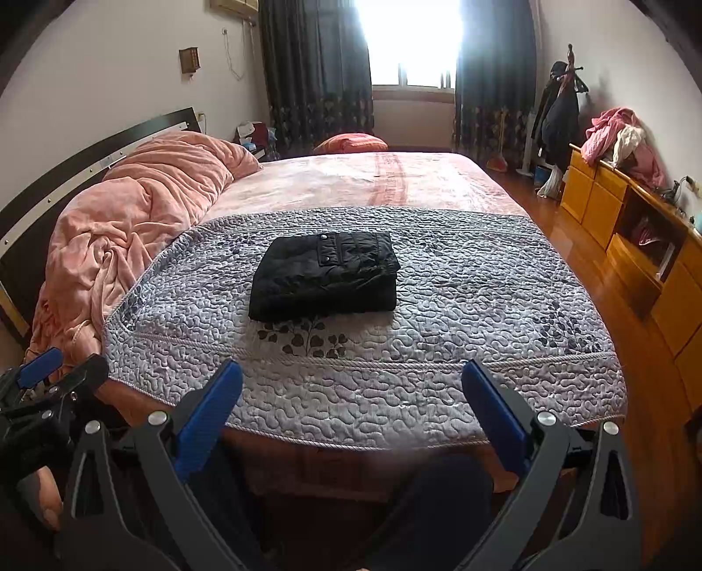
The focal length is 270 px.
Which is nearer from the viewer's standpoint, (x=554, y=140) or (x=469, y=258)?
(x=469, y=258)

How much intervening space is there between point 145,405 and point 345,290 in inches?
21.15

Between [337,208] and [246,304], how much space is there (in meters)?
0.524

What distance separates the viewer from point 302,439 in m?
0.403

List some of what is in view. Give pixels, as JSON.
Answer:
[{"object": "coat rack", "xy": [562, 109]}]

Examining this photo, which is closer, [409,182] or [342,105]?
[409,182]

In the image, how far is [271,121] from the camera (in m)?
2.908

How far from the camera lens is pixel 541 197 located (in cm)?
220.3

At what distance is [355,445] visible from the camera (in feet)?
1.286

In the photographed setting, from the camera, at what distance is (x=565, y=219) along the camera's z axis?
182.6 cm

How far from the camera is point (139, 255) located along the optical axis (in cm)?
65.5

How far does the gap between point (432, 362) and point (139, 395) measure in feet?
2.170

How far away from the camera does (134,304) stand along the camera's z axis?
0.613m

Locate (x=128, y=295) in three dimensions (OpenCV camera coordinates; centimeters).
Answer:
(-64.8, 1.9, 58.8)

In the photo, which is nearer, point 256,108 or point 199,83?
point 199,83

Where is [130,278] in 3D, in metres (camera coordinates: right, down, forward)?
(-0.656, -0.031, 0.606)

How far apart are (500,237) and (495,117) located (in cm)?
298.8

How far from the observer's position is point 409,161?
1.445 meters
